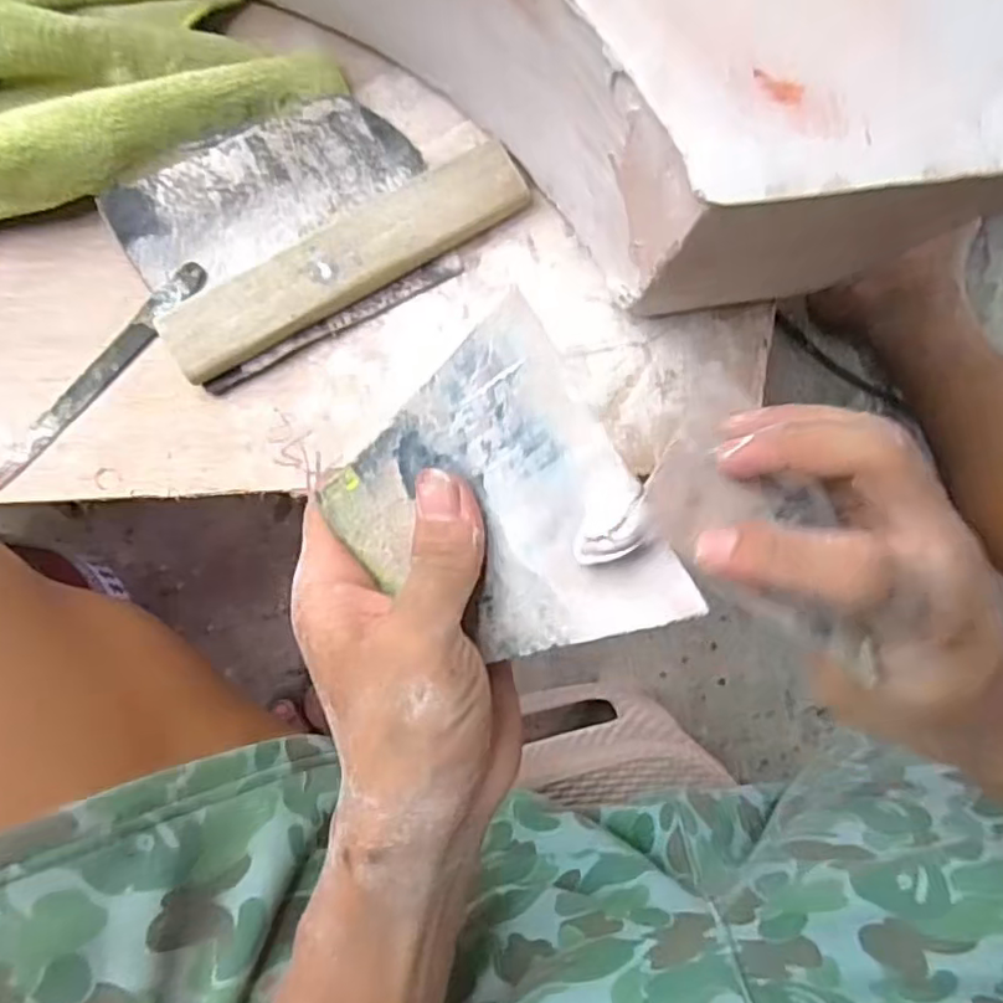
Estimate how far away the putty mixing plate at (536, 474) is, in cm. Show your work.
Endpoints: (503, 298), (696, 618)
Actual size ≈ 12.4 cm
Size in the image = sqrt((696 - 503)^2 + (618 - 298)^2) = 374 px
Focal length ≈ 750 px
Distance from the camera = focal length * actual size / size in the image = 750 * 12.4 / 374 = 24.9 cm
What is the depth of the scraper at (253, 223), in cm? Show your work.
Endpoints: (148, 289), (421, 154)
Actual size ≈ 15.7 cm
Size in the image = sqrt((421 - 148)^2 + (289 - 154)^2) = 305 px
Distance from the camera = focal length * actual size / size in the image = 750 * 15.7 / 305 = 38.6 cm
